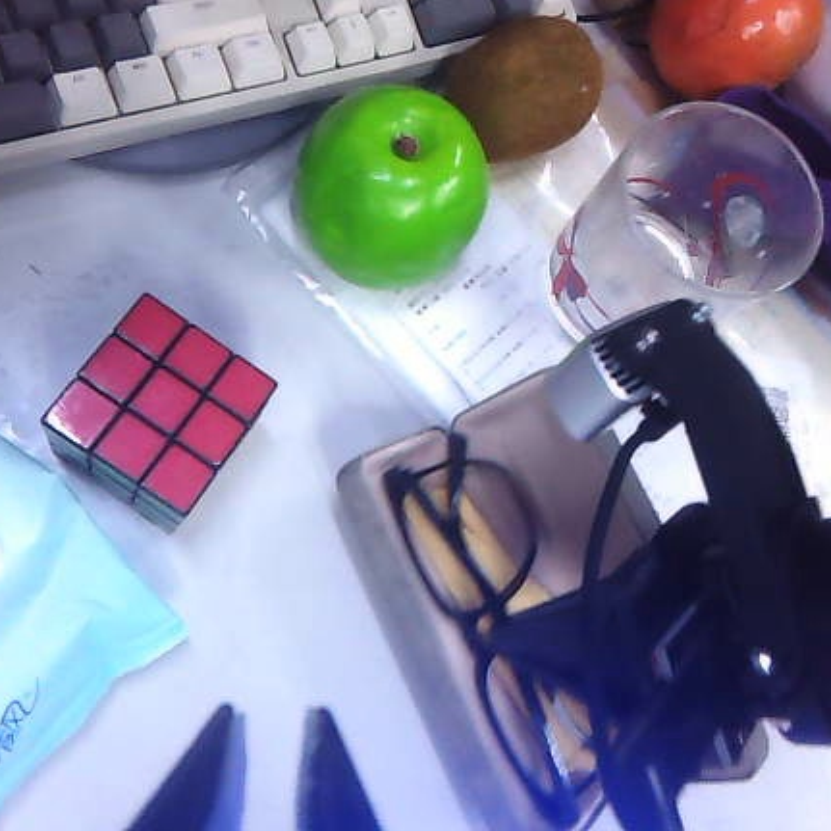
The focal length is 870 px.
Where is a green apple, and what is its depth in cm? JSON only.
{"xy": [392, 184], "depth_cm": 32.9}
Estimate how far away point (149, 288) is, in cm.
36.6
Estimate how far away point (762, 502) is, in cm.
23.1
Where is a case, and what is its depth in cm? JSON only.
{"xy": [371, 523], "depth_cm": 34.6}
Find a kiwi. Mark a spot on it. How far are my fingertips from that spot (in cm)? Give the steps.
Where the fingertips would meet: at (273, 721), depth ≈ 9.5 cm
Kiwi: at (529, 85), depth ≈ 37.1 cm
Forward = object depth − fingertip depth = 37.1 − 9.5 = 27.6 cm
Right of the fingertips ≈ 8.1 cm
Down from the fingertips ≈ -15.9 cm
Total distance = √(forward² + right² + down²) = √(27.6² + 8.1² + (-15.9)²) = 32.9 cm
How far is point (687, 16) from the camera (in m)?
0.412
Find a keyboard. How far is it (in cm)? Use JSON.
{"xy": [16, 24], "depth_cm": 33.6}
